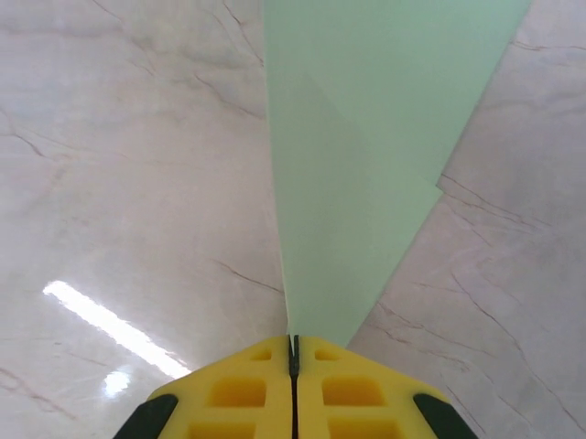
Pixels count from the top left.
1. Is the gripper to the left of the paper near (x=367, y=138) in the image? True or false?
true
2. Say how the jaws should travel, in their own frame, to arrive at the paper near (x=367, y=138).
right 2.3 centimetres, up 4.6 centimetres, forward 4.5 centimetres
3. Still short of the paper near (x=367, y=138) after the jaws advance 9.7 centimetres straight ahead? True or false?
false
